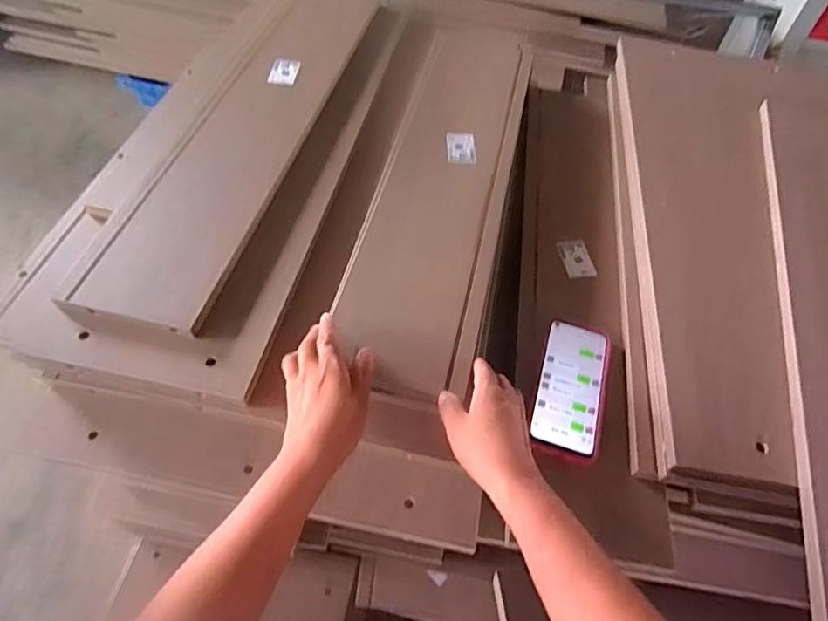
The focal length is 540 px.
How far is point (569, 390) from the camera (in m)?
0.616
